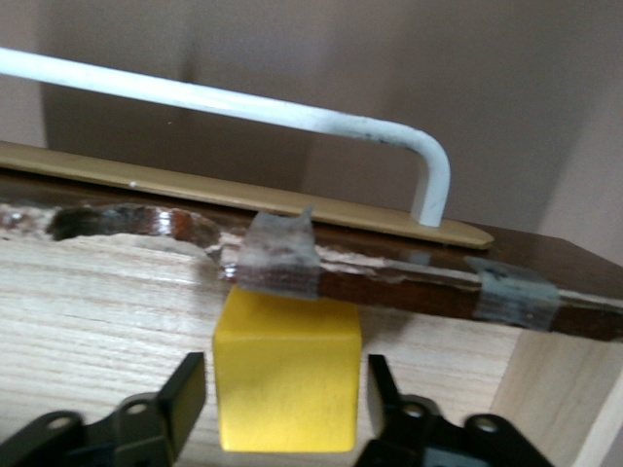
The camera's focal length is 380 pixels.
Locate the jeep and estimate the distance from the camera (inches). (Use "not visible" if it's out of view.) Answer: not visible
